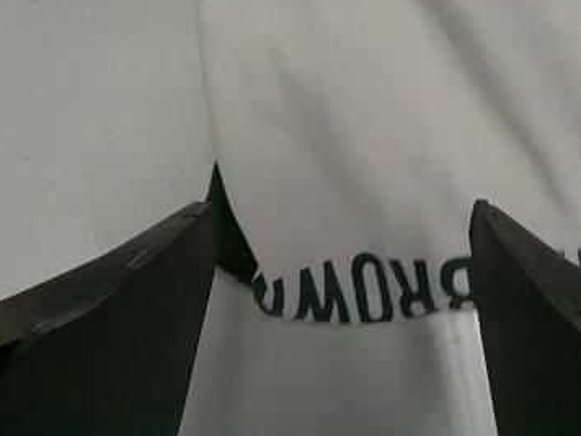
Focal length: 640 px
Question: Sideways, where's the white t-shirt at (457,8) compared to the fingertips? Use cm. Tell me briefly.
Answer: Maybe 3.6cm to the right.

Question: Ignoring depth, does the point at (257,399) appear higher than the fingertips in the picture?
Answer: No.

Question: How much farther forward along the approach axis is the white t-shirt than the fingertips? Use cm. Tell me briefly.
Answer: 9.5cm forward.

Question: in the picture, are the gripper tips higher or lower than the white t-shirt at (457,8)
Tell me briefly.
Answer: The gripper tips are lower in the picture.

